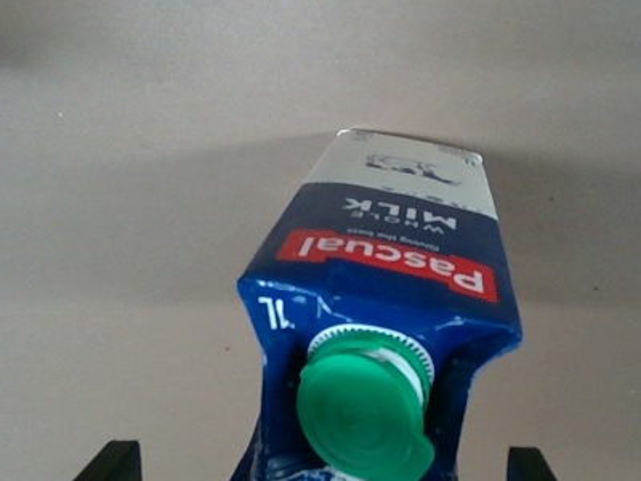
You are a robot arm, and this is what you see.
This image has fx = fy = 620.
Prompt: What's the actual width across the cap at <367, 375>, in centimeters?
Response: Best guess: 3.0 centimeters.

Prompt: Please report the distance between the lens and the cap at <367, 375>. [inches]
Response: 5.4 inches from the camera.

